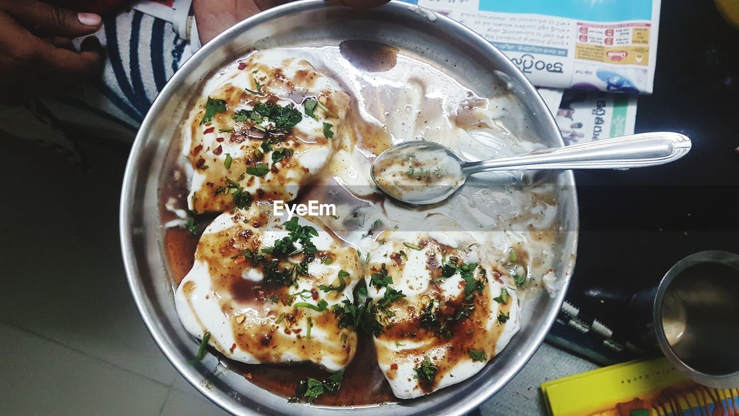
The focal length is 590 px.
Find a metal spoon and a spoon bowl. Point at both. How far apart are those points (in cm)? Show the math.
Metal spoon: at (456, 170), depth ≈ 30.5 cm
Spoon bowl: at (418, 171), depth ≈ 30.4 cm
Difference in the image plane ≈ 2.0 cm
Depth difference = 30.5 - 30.4 = 0.1 cm
Straight-line distance = √(difference in the image plane² + depth difference²) = √(2.0² + 0.1²) = 2.0 cm
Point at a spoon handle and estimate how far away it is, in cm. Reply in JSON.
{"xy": [594, 154], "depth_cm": 28.5}
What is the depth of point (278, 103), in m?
0.299
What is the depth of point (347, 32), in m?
0.318
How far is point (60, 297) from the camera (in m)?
0.411
